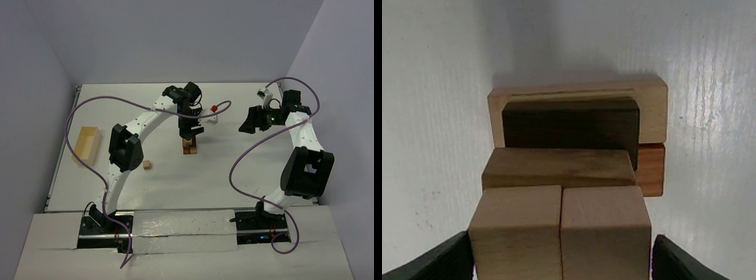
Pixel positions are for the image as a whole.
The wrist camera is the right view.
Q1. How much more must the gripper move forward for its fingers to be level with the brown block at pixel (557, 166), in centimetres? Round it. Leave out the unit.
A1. 3

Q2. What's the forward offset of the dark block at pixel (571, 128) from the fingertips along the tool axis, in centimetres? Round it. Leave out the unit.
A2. 6

